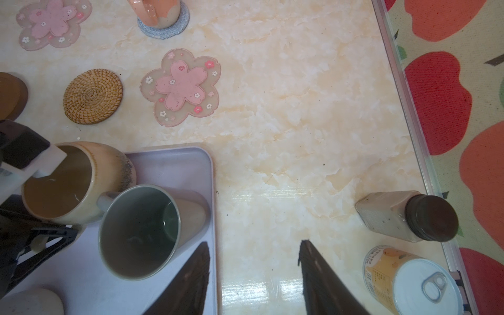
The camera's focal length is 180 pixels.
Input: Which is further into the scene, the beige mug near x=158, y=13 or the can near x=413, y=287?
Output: The beige mug.
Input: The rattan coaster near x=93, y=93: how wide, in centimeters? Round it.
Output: 11 centimeters.
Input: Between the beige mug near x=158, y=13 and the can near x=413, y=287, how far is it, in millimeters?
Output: 535 millimeters.
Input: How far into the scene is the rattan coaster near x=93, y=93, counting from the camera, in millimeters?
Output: 330 millimeters.
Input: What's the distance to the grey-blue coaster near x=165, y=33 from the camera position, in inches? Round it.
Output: 14 inches.
